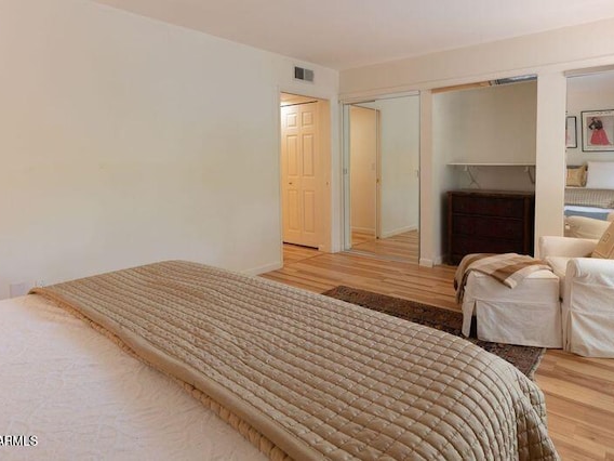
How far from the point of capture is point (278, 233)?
5023mm

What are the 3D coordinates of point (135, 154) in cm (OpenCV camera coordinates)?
(-141, -63, 362)

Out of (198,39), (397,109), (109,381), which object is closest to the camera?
(109,381)

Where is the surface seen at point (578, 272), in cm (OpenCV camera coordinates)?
(162, 25, 263)

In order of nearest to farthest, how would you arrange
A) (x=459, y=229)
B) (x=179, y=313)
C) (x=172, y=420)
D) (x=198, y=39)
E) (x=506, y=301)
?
(x=172, y=420), (x=179, y=313), (x=506, y=301), (x=198, y=39), (x=459, y=229)

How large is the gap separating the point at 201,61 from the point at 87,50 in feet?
3.46

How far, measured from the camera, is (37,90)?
303cm

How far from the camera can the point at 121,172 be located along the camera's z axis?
11.6 ft

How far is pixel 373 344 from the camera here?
1.23 meters

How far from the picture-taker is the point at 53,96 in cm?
312

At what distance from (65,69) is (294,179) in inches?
138

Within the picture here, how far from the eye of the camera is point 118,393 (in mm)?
1035

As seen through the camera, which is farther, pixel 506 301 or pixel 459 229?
pixel 459 229

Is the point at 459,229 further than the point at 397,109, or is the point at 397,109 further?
the point at 397,109

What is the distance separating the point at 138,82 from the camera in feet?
11.8

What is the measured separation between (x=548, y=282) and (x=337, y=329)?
79.7 inches

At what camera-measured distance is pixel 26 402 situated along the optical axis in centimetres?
101

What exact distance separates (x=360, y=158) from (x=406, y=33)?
2.87 m

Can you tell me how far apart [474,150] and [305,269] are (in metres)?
2.52

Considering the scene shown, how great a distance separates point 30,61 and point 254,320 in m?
2.73

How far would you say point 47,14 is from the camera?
3.05 meters

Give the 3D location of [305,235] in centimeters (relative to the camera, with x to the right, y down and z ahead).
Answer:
(-2, 7, 625)

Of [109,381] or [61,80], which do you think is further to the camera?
[61,80]
